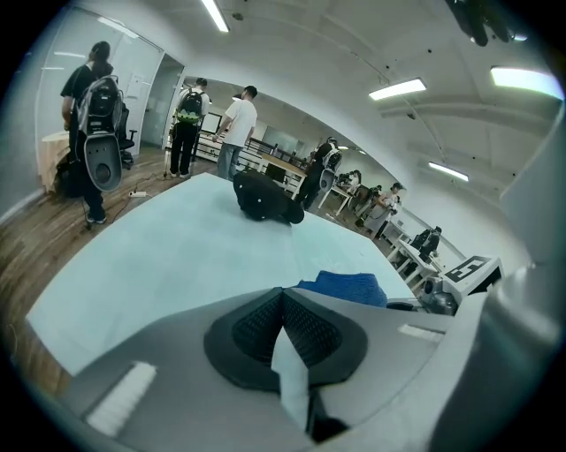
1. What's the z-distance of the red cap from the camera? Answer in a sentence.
I can't spot any red cap.
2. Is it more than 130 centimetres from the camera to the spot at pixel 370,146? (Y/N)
Y
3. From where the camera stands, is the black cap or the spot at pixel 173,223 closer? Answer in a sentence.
That's the spot at pixel 173,223.
